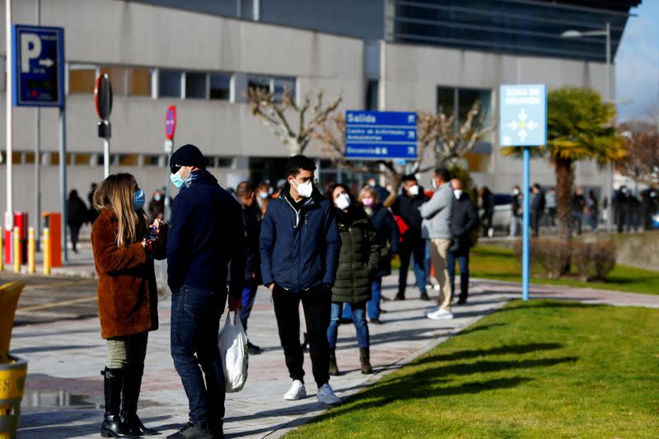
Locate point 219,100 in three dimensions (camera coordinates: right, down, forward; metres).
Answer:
(-4.47, -4.82, 45.56)

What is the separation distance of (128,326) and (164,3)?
4361 cm

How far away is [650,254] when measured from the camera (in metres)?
35.2

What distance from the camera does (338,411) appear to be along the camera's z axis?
8594 millimetres

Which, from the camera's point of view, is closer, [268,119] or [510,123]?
[510,123]

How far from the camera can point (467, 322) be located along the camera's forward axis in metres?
15.1

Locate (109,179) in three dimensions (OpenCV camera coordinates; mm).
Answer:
(-1460, -269, 7461)

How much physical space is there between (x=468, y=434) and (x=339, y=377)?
3085 millimetres

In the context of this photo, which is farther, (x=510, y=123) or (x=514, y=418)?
(x=510, y=123)

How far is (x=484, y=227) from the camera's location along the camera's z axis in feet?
136

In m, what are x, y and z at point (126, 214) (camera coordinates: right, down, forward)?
(-1.35, -0.03, 7.45)

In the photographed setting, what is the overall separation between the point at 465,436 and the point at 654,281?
20.0 m

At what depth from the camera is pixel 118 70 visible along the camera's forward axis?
42.9 metres

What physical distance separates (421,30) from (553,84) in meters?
7.84

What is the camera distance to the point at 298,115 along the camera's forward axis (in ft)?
157

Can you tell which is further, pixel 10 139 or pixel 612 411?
pixel 10 139

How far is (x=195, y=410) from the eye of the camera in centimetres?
731

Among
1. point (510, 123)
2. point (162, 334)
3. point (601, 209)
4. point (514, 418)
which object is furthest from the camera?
point (601, 209)

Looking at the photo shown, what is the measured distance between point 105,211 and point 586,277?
59.6ft

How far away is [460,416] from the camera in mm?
8234

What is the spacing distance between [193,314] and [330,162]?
4223 centimetres

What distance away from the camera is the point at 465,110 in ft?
180

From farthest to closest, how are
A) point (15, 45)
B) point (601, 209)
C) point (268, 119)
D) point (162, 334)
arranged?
point (601, 209) > point (268, 119) > point (15, 45) > point (162, 334)
